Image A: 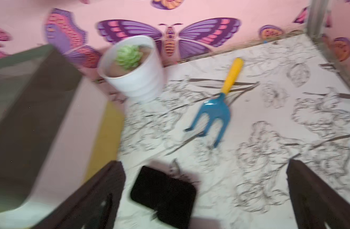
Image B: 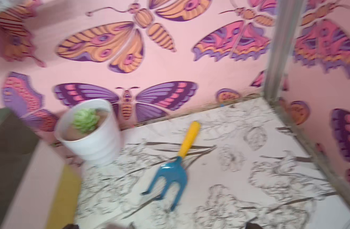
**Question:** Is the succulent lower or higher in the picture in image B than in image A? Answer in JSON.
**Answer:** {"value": "lower"}

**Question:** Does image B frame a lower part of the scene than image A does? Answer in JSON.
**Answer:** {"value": "no"}

